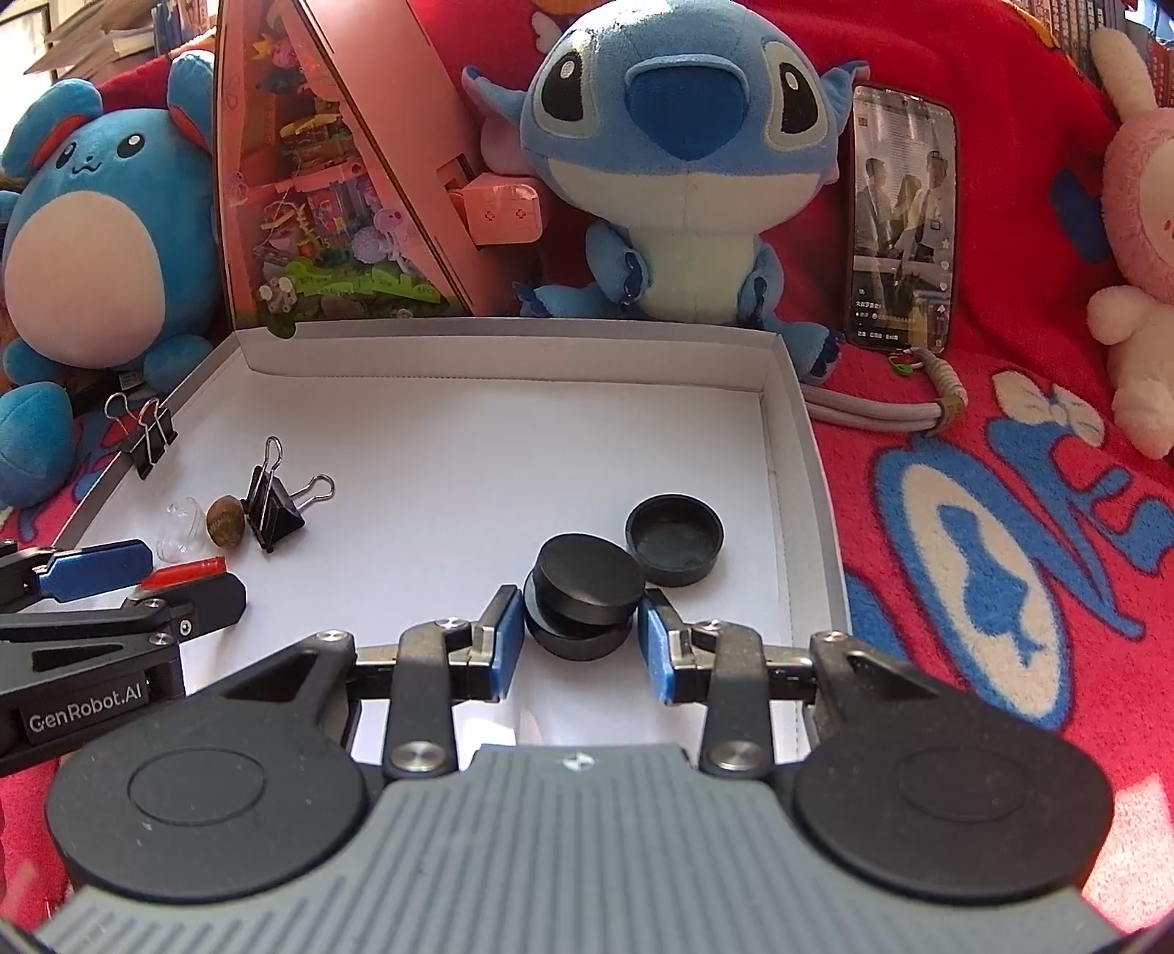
Input: Before I do anything, I need to know how wide the black round cap at pixel [674, 534] is. Use a full sentence.
Output: The true width of the black round cap at pixel [674, 534] is 3.3cm.
Input: What's the as-the-crow-flies distance from the phone at pixel [902, 256] to the black binder clip at pixel [271, 508]? Use a full sentence.
Output: The phone at pixel [902, 256] and the black binder clip at pixel [271, 508] sit about 34.9cm from each other.
